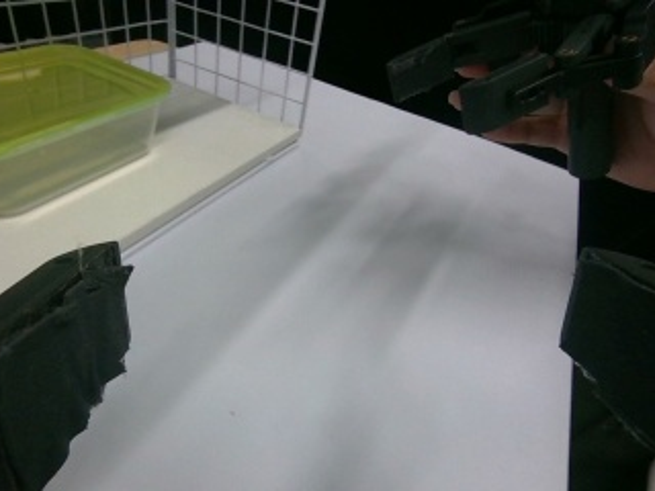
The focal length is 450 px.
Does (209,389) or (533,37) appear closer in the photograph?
(209,389)

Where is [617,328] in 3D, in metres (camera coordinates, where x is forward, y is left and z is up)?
(0.081, -0.051, -0.015)

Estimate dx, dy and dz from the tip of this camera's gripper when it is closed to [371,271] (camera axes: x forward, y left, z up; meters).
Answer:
(0.180, -0.025, -0.009)

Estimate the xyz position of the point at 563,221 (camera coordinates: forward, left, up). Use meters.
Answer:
(0.406, -0.210, 0.021)

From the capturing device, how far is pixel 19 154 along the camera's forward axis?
220 mm

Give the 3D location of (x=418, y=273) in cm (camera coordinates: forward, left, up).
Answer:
(30.3, -6.1, -1.9)

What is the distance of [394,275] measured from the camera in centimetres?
29.6

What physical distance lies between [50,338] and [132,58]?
1.680ft

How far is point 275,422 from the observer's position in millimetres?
197

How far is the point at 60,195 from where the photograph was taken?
0.27 metres

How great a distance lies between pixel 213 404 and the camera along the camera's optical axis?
19.7cm

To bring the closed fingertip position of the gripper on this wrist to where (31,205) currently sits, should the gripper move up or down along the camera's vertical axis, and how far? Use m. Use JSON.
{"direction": "up", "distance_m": 0.031}

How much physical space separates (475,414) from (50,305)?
0.21m

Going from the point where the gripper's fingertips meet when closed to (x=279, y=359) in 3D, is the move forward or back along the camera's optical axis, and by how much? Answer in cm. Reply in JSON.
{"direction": "forward", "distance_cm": 11.0}

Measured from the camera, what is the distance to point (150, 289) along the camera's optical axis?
24.2 centimetres

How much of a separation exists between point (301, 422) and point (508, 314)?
0.16 m

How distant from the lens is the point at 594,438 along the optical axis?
23.5 cm

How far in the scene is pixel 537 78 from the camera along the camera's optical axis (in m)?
0.20

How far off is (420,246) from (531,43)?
0.14 metres

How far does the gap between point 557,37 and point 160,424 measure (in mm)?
280

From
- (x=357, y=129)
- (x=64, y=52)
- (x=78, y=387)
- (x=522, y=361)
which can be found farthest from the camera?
(x=357, y=129)

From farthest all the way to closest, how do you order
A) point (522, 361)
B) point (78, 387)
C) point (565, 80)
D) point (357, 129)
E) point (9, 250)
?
point (357, 129) > point (522, 361) > point (9, 250) > point (565, 80) > point (78, 387)

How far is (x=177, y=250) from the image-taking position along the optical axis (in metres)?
0.27

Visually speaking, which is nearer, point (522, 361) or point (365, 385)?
point (365, 385)

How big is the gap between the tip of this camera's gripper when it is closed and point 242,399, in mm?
116

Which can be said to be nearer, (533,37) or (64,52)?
(533,37)

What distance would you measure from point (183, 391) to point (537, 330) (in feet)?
0.70
